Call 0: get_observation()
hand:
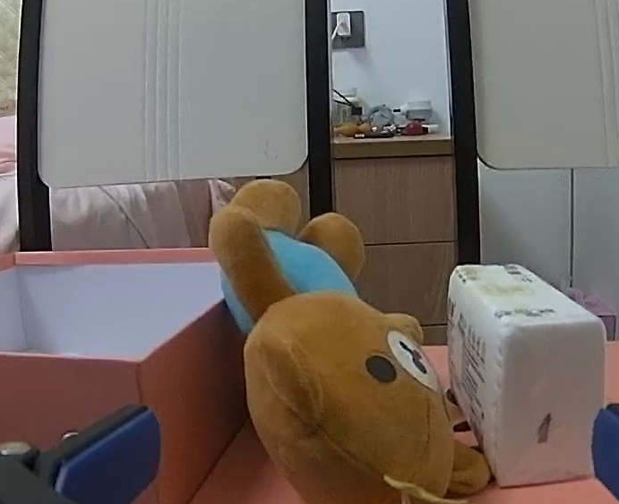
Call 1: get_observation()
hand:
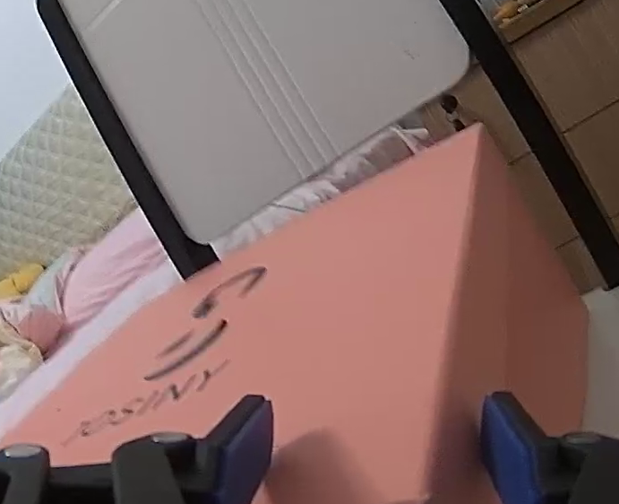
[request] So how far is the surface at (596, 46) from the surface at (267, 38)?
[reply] 53.8 centimetres.
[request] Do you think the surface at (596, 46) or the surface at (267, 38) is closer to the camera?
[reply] The surface at (267, 38).
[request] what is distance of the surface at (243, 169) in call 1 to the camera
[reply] 55.6 centimetres.
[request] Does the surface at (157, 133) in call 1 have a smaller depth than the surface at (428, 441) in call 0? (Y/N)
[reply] N.
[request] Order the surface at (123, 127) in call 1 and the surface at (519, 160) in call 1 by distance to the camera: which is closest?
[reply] The surface at (123, 127) in call 1.
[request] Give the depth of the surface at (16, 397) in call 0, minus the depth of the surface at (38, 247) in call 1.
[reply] -140.9 centimetres.
